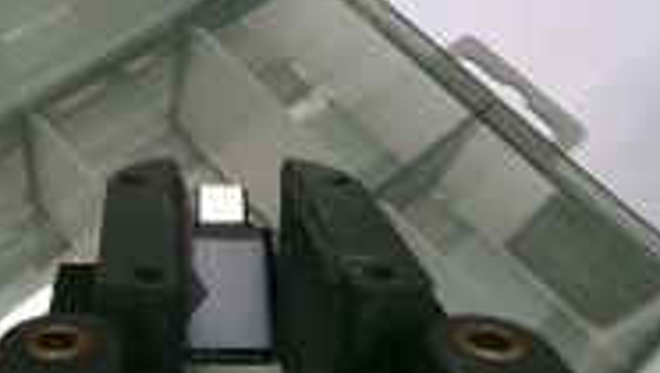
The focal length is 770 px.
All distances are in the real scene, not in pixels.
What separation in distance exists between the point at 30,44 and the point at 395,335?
0.648 ft

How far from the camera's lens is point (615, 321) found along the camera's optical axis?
213mm

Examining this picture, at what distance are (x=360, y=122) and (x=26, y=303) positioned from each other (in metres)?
0.114

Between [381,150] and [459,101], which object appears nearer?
[459,101]

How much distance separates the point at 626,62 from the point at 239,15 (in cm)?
14.9

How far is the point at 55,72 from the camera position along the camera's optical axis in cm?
22.6

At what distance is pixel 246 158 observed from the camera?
208 millimetres

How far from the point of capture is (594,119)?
0.273 m

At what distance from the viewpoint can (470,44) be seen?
227 millimetres

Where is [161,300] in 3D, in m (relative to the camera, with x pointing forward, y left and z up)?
(0.064, 0.014, -0.010)

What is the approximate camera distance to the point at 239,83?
0.193m

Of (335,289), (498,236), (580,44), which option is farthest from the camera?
(580,44)

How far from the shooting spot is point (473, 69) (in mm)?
231

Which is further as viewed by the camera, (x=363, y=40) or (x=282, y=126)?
(x=363, y=40)

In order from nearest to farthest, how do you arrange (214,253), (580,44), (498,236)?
1. (214,253)
2. (498,236)
3. (580,44)

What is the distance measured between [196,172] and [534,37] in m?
0.135

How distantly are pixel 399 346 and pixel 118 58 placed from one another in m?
0.139

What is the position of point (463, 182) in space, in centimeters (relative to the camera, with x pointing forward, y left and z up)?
(22.7, -3.6, 0.1)

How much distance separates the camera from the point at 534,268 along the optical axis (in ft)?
0.740

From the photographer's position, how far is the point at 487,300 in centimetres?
22.2

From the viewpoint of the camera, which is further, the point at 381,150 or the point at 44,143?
the point at 381,150

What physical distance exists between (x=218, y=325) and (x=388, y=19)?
0.488ft

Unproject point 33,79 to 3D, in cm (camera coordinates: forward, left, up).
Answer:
(22.2, 8.9, 3.2)
